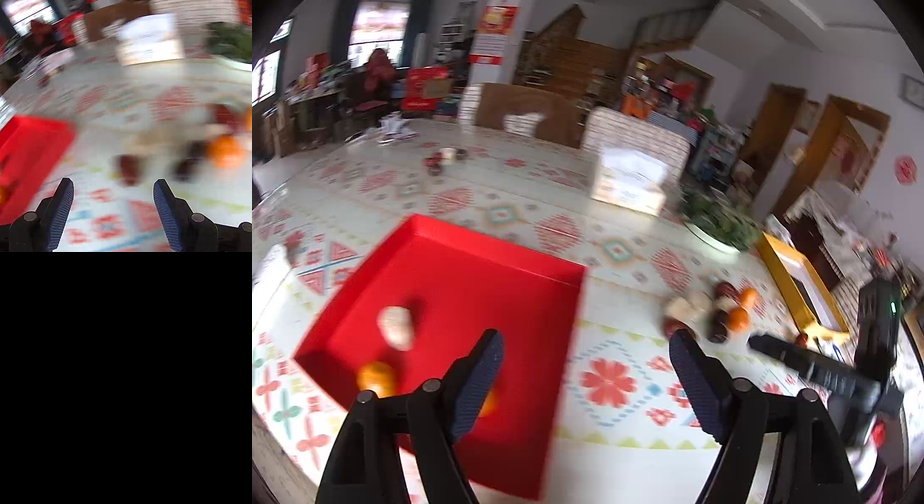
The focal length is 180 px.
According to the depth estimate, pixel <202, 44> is 41.0 centimeters from the camera.
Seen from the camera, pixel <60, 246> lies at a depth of 16.6 centimeters.
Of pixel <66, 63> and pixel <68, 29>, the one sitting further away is pixel <68, 29>.
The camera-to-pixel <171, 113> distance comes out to 26.6 centimeters.
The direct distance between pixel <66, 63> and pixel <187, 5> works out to 61.7 centimeters.
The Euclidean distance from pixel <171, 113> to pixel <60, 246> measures 23.9 centimeters.
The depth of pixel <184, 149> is 21.5 centimeters.
